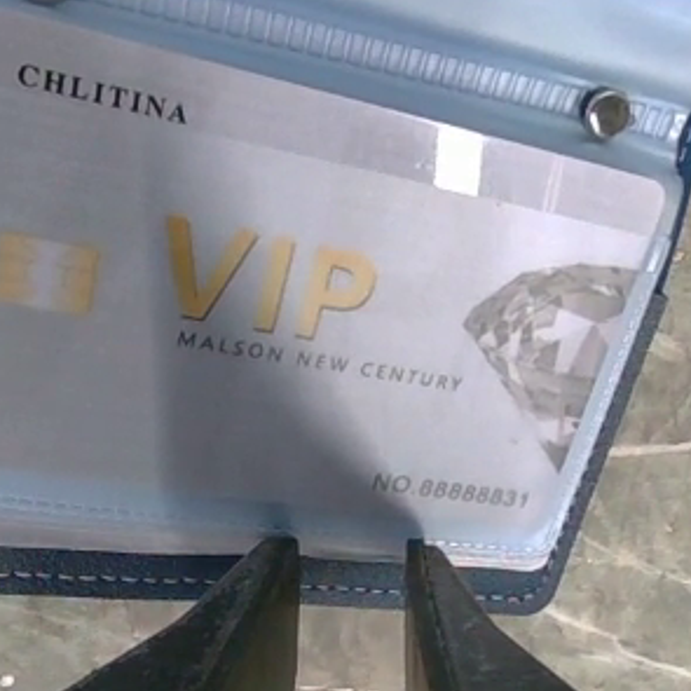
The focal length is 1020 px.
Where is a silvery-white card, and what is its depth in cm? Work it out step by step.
Pixel: (272, 298)
Edges: (251, 537), (292, 84)
Apparent span = sqrt((292 - 251)**2 + (537 - 84)**2) = 455 px
Actual span ~ 6.0 cm
Distance from the camera = focal length * actual span / apparent span = 1020 * 6.0 / 455 = 13.5 cm
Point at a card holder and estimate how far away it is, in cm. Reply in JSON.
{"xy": [279, 214], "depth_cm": 12.0}
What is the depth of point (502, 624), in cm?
17.3
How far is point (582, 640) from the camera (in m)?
0.18
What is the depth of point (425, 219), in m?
0.12
